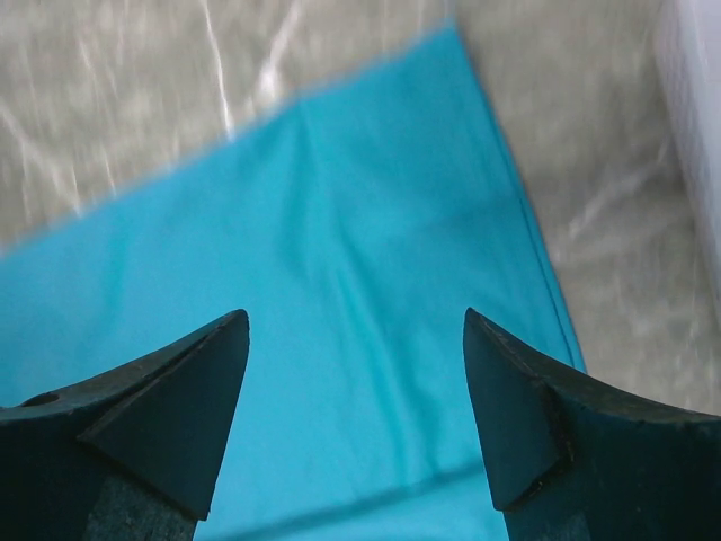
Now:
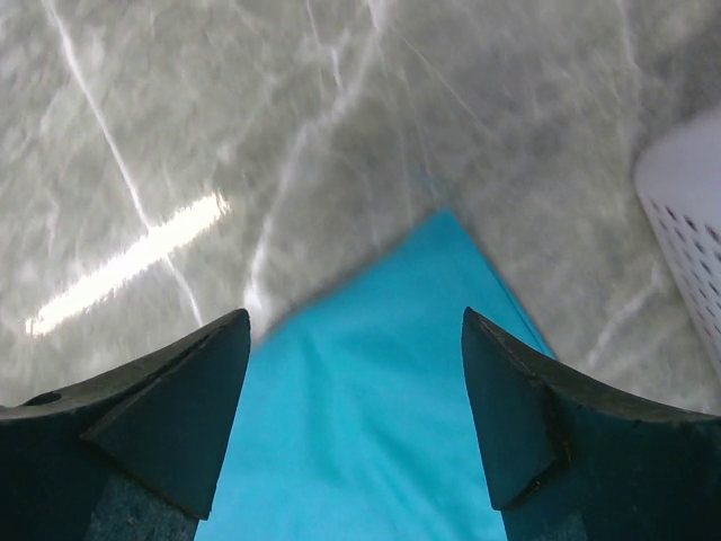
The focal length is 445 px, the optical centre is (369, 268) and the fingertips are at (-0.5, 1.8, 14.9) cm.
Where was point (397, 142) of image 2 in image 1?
out of view
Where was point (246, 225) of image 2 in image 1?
[276, 5]
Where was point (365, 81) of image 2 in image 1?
out of view
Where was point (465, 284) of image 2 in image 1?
[458, 114]
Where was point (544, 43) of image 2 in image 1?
out of view
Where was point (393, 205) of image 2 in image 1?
[406, 11]
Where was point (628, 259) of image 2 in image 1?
[632, 127]
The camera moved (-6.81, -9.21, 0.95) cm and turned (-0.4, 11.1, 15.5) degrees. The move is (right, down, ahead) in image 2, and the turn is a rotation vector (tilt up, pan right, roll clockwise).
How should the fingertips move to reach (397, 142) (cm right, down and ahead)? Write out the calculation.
Same point in image 1: out of view, so can't triangulate
Estimated depth ≈ 19.4 cm
Right of the camera = (x - centre x) · depth / focal length = (397 - 369) · 19.4 / 445 = 1.2 cm
Down from the camera = (y - centre y) · depth / focal length = (142 - 268) · 19.4 / 445 = -5.5 cm
From the fingertips = (right, down, depth) - fingertips = (1.2, -5.5, 19.4) - (-0.5, 1.8, 14.9) = (1.7, -7.3, 4.5) cm
Would the fingertips close on that exact spot? no
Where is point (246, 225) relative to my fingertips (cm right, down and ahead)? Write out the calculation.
Same point in image 1: (276, 5)
Lens distortion: small
Without the rotation = (276, 5) rotated by (0.4, -11.1, -15.5) degrees = (106, 29)
Disparity in y = 29 - 225 = -196 px
Pixels from centre = 29 - 268 = -239 px
Depth = (focal length · move down - pixels from centre · move ahead) / disparity = (445 · (-9.21) - (-239) · 0.95) / (-196) = (-4098.45 - (-227.05)) / (-196) = -3871.4 / (-196) = 19.8 cm
Right of the camera = (x - centre x) · depth / focal length = (246 - 369) · 19.8 / 445 = -5.5 cm
Down from the camera = (y - centre y) · depth / focal length = (225 - 268) · 19.8 / 445 = -1.9 cm
From the fingertips = (right, down, depth) - fingertips = (-5.5, -1.9, 19.8) - (-0.5, 1.8, 14.9) = (-5.0, -3.7, 4.9) cm
Would the fingertips close on that exact spot? no
